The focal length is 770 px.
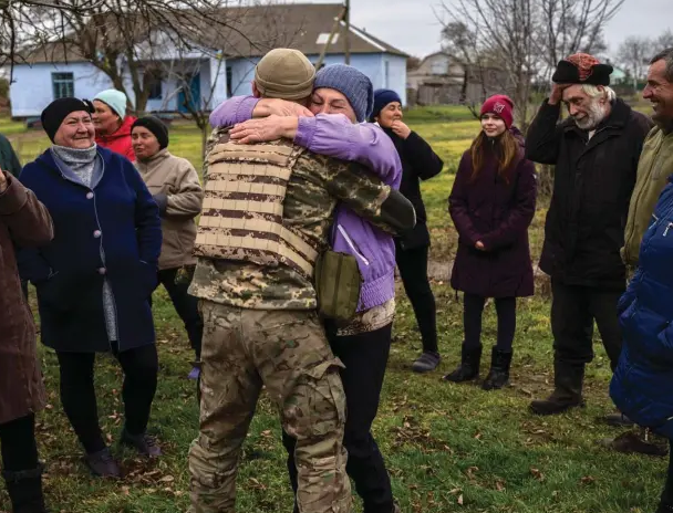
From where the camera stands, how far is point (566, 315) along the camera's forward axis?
5282 mm

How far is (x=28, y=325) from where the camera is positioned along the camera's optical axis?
3.63 metres

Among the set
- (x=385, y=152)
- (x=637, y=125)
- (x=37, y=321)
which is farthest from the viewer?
(x=37, y=321)

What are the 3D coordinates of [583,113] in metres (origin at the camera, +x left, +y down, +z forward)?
(-1.58, -0.92, 4.94)

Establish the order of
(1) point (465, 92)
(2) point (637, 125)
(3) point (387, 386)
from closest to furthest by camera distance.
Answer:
(2) point (637, 125) → (3) point (387, 386) → (1) point (465, 92)

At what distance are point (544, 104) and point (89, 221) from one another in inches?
120

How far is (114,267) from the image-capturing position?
4.21m

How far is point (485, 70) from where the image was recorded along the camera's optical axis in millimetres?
12042

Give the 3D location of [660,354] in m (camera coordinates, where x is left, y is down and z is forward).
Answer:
(-1.46, 0.44, 3.49)

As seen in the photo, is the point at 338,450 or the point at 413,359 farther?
the point at 413,359

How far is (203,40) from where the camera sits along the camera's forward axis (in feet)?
26.6

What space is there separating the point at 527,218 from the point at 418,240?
902mm

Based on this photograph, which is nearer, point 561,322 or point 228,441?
point 228,441

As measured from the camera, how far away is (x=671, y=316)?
3504 millimetres

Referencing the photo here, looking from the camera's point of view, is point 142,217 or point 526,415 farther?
point 526,415

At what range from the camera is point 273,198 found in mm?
2820

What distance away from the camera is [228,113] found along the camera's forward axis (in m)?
3.03

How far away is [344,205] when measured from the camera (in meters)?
3.04

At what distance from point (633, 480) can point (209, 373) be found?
258 cm

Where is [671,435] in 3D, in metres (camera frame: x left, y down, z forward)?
(-1.52, 0.81, 3.53)

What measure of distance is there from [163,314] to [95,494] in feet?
13.6

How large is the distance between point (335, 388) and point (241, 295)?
0.52 m

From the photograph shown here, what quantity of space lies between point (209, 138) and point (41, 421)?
3.10 m
